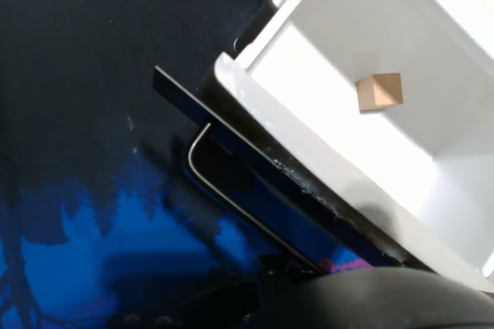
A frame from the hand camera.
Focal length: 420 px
Operator: For my lab report, what is the width of the small wooden cube located at [379, 86]? Roughly is fine. Say it as you would aloud.
Robot: three centimetres
